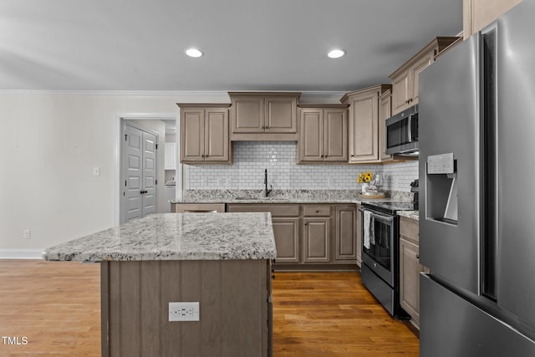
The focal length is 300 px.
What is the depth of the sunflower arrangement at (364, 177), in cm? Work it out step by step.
Edges: (357, 177), (373, 177)
Real size ~ 22.5 cm
Size in the image = 373 - 357 = 16 px
Depth = focal length * real size / size in the image = 300 * 22.5 / 16 = 421.9 cm
